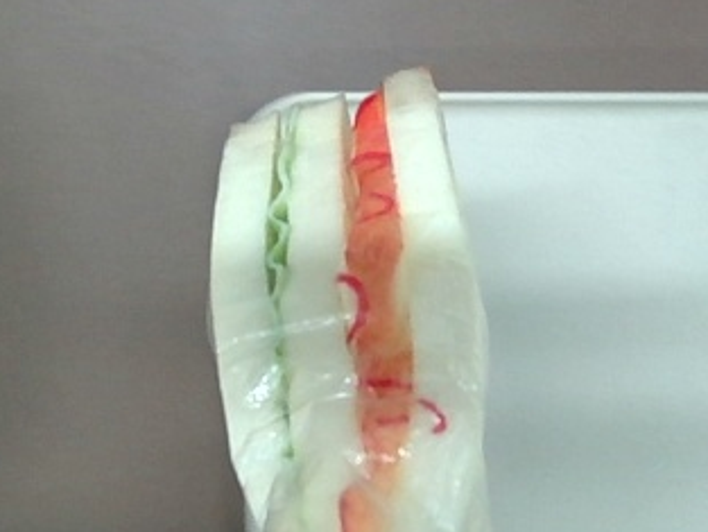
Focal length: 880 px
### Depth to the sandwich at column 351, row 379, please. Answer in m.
0.145

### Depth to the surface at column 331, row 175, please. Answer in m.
0.174

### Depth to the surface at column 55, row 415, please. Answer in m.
0.395

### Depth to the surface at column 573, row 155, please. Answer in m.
0.375

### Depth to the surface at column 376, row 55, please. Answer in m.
0.372

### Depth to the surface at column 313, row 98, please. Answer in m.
0.370

